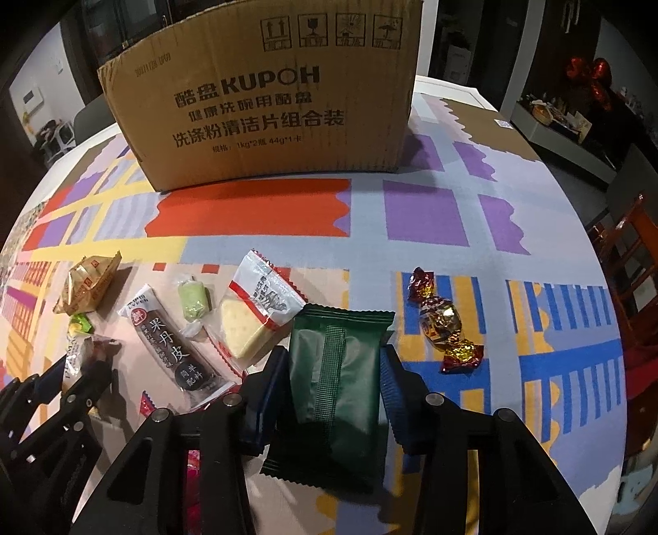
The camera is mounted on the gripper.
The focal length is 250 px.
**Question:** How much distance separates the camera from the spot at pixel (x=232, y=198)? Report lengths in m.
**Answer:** The range from the camera to the spot at pixel (x=232, y=198) is 0.192 meters.

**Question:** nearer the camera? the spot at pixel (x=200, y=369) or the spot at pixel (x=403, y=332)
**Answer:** Of the spot at pixel (x=200, y=369) and the spot at pixel (x=403, y=332), nearest the camera position is the spot at pixel (x=200, y=369).

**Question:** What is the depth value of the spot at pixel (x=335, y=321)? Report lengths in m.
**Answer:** The z-distance from the camera to the spot at pixel (x=335, y=321) is 0.122 meters.

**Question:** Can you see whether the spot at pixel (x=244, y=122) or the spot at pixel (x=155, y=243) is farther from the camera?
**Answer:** Comparing the spot at pixel (x=244, y=122) with the spot at pixel (x=155, y=243), the object at greater depth is the spot at pixel (x=155, y=243).

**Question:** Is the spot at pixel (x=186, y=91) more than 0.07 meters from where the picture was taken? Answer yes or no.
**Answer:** Yes

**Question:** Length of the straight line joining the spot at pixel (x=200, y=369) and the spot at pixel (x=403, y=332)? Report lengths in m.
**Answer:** The 3D distance between the spot at pixel (x=200, y=369) and the spot at pixel (x=403, y=332) comes to 0.115 meters.

